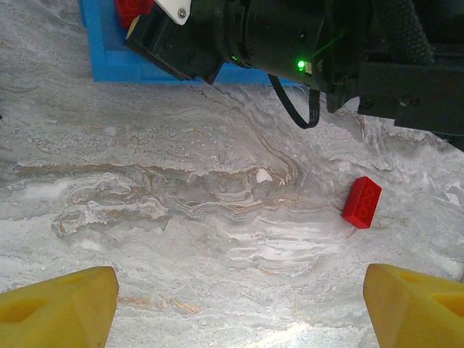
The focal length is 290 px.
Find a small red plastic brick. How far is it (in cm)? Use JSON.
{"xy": [365, 195], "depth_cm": 37.8}
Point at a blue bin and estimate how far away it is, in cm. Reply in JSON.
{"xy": [114, 64], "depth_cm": 25.4}
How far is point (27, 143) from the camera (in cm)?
26.4
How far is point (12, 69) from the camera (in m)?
0.274
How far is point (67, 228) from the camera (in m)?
0.260
